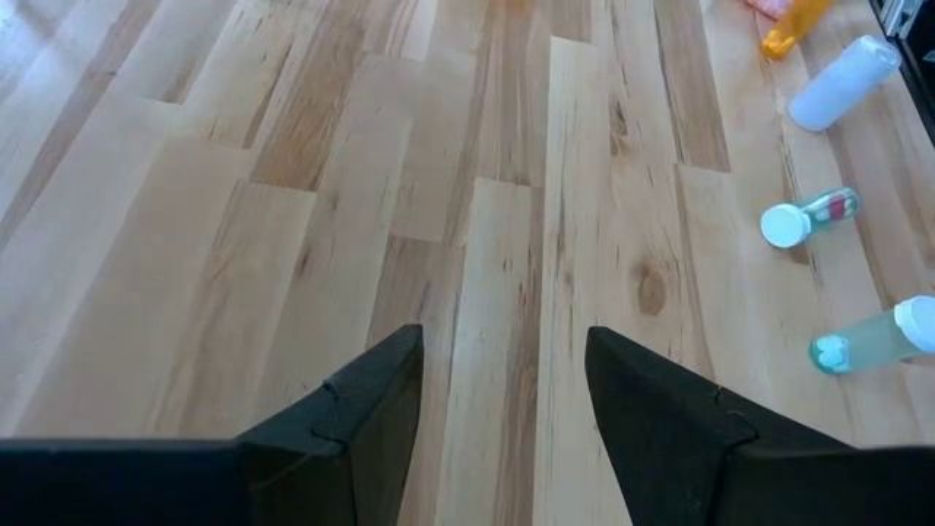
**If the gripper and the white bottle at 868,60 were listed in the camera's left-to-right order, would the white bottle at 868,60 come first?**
no

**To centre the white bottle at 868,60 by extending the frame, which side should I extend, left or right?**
right

